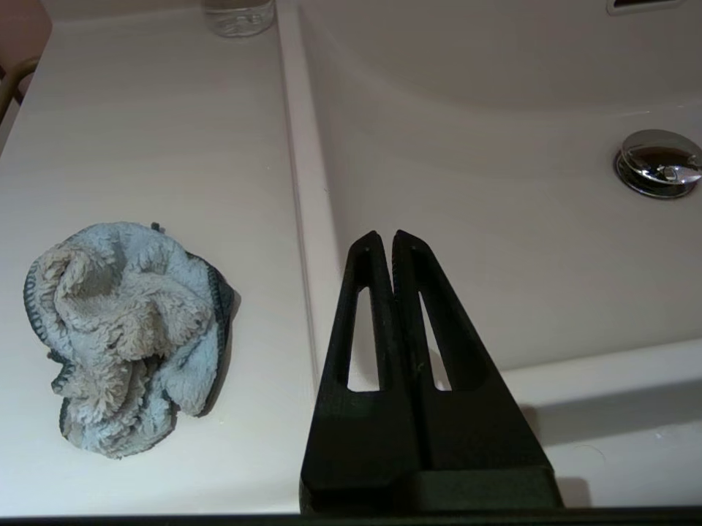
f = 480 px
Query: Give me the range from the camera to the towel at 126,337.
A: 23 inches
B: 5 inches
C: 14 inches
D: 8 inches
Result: D
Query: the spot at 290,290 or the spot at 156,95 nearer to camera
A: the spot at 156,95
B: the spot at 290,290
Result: B
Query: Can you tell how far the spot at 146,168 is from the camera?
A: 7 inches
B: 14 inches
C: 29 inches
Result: B
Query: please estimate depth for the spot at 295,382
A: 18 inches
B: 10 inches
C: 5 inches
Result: B
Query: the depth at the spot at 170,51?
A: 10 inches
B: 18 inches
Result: B
